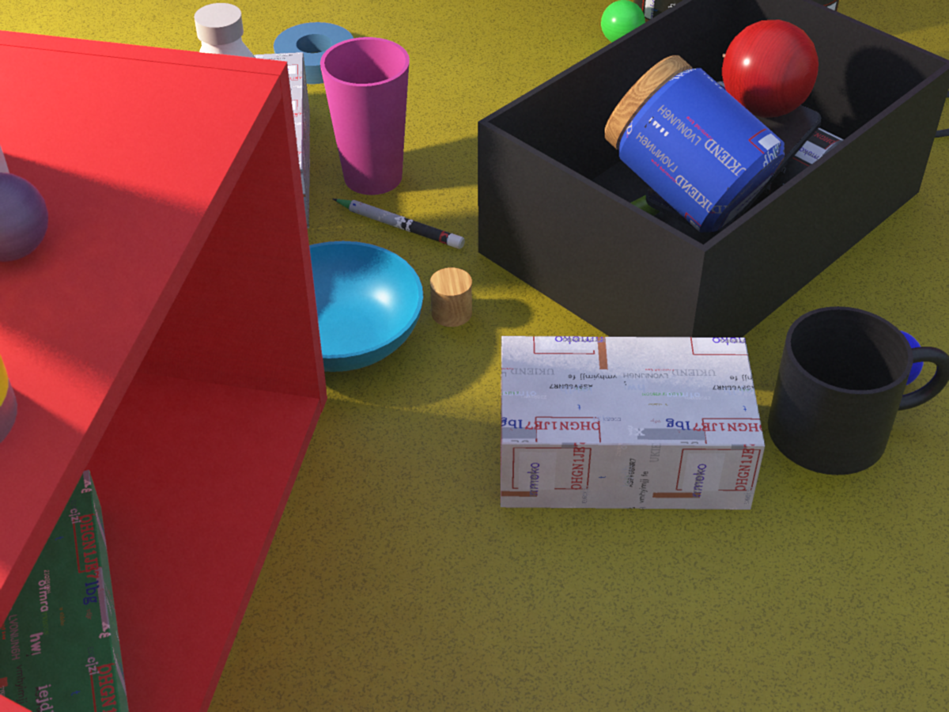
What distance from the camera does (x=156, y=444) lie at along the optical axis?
0.87m

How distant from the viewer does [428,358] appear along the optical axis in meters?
0.94

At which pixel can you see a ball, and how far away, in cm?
(621, 19), 119.9 cm

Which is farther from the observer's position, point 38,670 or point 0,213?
point 38,670

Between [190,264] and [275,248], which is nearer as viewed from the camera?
[190,264]

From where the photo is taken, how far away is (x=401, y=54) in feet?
3.36

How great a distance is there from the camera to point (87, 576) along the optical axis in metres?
0.75

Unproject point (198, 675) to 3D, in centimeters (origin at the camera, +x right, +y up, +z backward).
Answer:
(-15.4, -17.8, -74.7)

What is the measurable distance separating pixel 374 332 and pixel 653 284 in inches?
8.01

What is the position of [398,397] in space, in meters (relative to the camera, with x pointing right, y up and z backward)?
(-0.052, -0.028, -0.915)

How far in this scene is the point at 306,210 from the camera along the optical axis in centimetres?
103.0

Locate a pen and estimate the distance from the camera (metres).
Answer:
(402, 223), 1.036 metres

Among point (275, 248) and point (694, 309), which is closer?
point (275, 248)

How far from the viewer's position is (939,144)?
1118mm

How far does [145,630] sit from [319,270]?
31.4cm

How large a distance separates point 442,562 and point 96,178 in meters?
0.32

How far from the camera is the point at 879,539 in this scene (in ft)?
2.72

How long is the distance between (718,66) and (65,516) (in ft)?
2.18

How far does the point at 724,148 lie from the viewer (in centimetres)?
89.1
